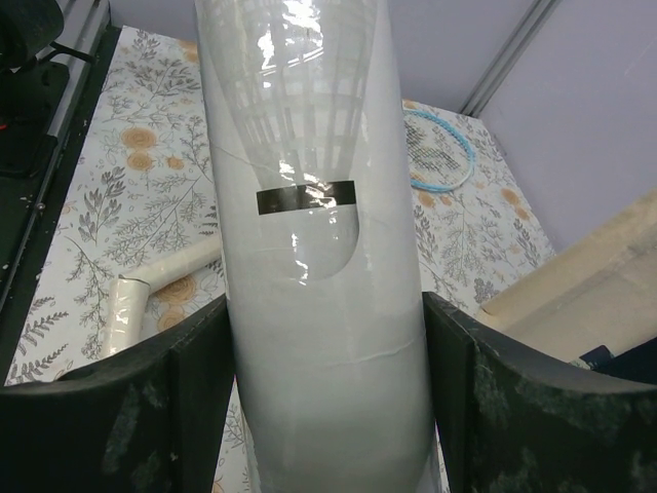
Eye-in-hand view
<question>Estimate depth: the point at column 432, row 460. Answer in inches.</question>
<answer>4.6</answer>
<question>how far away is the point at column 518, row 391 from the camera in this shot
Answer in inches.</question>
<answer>2.7</answer>
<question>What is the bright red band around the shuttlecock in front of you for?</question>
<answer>The band on the shuttlecock is black, not bright red, and its purpose isn't shown.</answer>
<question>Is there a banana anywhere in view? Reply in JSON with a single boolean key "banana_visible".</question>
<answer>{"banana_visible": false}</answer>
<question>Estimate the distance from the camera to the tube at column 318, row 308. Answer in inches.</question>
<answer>4.0</answer>
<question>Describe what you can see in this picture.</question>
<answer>Two dark gripper fingers are on either side of a shiny white cylinder showing a shuttlecock with a black band, above a surface with a floral pattern, with a light-blue racket head and other items around it.</answer>
